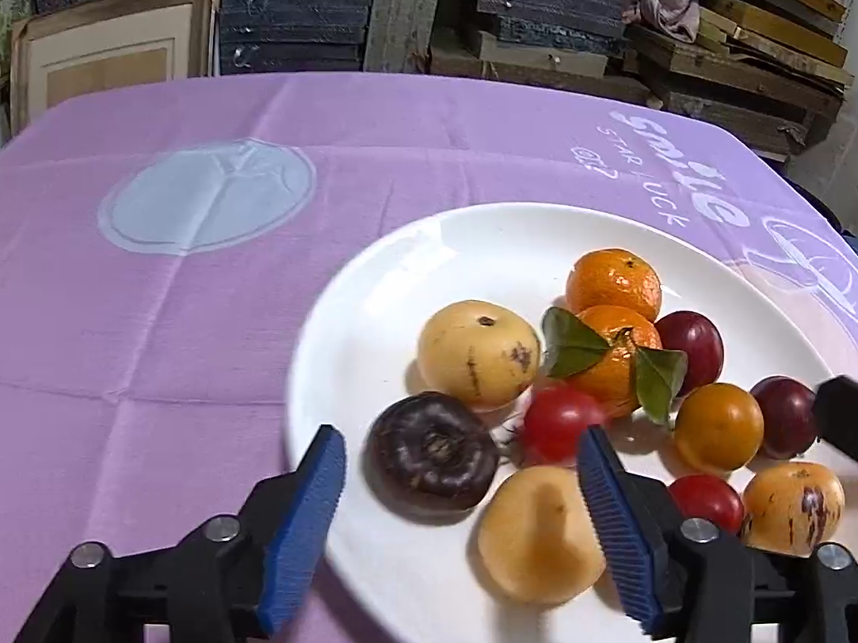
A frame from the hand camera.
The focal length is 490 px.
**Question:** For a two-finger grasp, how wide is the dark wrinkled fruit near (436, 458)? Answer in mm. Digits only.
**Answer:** 39

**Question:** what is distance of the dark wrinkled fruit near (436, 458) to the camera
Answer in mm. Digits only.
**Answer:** 150

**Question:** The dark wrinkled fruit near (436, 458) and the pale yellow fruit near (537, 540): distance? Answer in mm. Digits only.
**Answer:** 42

